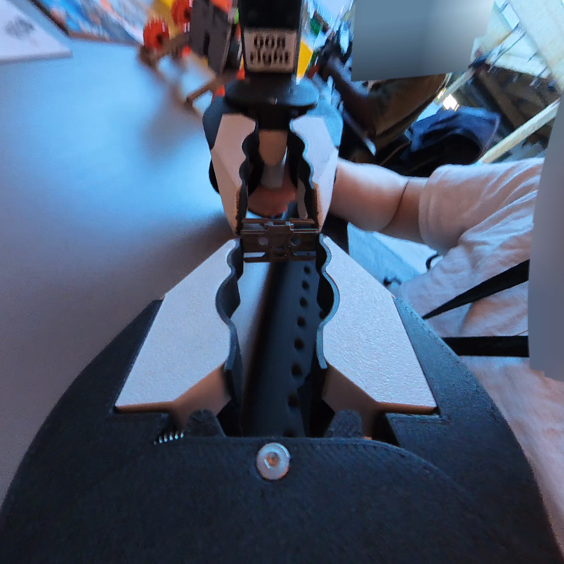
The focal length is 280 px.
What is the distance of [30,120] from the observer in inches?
7.61

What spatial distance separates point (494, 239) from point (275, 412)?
28.5 centimetres

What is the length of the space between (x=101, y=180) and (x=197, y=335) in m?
0.192

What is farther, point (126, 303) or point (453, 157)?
point (453, 157)

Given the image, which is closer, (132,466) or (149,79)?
(132,466)

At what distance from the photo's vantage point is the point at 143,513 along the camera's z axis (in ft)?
0.153

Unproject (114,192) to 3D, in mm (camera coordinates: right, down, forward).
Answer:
(-127, -69, 209)

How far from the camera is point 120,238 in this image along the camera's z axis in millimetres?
193

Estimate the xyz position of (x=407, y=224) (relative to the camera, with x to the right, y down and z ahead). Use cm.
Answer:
(18.8, -8.8, 41.7)

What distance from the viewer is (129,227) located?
20.1 centimetres

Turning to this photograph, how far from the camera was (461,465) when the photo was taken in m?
0.055

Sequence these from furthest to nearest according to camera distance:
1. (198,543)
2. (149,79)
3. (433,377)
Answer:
(149,79), (433,377), (198,543)

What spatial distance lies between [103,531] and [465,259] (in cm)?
36.1

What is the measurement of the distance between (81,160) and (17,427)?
17.7 cm

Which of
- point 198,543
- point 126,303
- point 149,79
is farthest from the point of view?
point 149,79

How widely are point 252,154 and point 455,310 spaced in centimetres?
24.1

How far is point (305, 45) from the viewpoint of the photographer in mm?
626

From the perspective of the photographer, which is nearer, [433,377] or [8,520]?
[8,520]

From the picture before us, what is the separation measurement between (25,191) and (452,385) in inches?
9.22

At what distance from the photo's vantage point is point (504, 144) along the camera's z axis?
4.334m

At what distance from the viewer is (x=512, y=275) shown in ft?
0.798

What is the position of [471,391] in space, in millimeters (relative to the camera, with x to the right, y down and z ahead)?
(44, 25, 67)

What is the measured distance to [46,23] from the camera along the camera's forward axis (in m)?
0.256
